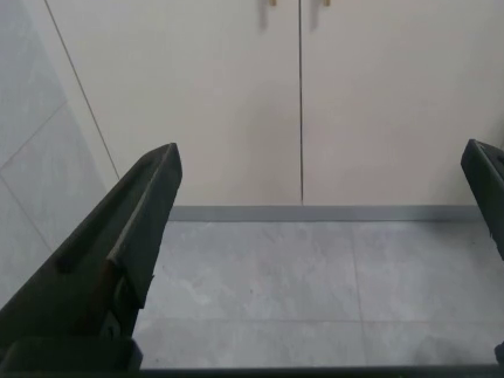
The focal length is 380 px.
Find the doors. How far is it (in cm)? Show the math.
Position in the image: (192, 86)
Edge pixels: (81, 80), (298, 80)
Apparent span = 298 - 81 = 217 px
Physical span: about 39.0 cm
Distance = focal length * physical span / apparent span = 380 * 39.0 / 217 = 68.3 cm
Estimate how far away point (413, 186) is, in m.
0.862
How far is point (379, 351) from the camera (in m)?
0.745
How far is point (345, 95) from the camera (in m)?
0.708
